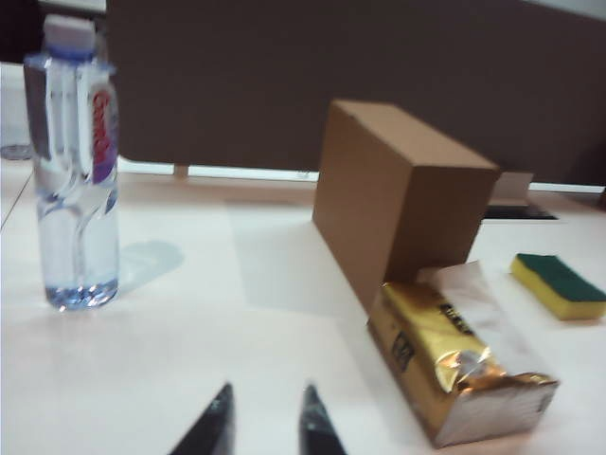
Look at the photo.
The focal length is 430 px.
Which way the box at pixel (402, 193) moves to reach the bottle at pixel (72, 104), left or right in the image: left.
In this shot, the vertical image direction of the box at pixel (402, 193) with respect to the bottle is down.
